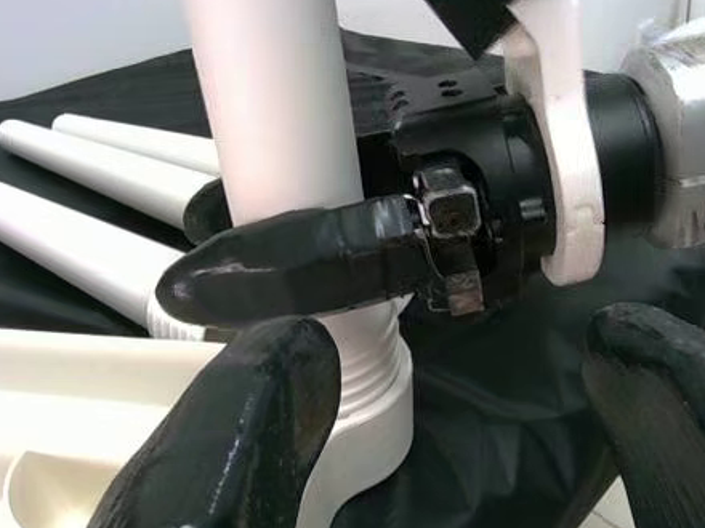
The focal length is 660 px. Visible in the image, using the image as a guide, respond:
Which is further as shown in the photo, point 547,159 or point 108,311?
point 108,311

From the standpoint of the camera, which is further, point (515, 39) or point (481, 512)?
point (481, 512)

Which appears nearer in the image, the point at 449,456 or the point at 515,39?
the point at 515,39

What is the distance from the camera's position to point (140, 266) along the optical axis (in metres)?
0.268

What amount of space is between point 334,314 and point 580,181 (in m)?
0.071

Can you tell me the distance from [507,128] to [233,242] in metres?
0.075

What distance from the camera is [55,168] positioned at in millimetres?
443

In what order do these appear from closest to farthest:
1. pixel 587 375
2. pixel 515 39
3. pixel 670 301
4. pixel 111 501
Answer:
pixel 111 501
pixel 587 375
pixel 515 39
pixel 670 301

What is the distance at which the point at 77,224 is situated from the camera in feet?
1.001

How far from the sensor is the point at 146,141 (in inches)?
16.83

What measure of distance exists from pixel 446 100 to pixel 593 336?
0.323ft

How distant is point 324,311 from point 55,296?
0.204 meters

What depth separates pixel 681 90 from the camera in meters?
0.156

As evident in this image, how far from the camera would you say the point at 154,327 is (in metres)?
0.243

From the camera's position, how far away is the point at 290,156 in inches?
6.53

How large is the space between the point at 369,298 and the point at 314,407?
0.073 metres

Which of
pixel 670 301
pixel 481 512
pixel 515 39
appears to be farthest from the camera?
pixel 670 301

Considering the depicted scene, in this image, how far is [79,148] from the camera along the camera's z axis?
0.433m

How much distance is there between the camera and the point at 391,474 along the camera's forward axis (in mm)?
227

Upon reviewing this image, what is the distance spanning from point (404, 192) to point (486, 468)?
0.338 feet

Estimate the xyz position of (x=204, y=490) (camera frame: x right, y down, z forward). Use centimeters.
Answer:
(-1.3, 2.0, 5.9)

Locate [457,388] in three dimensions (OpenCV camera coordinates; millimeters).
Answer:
(43, 50, 259)

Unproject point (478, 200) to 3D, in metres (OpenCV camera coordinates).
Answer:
(0.032, -0.016, 0.163)
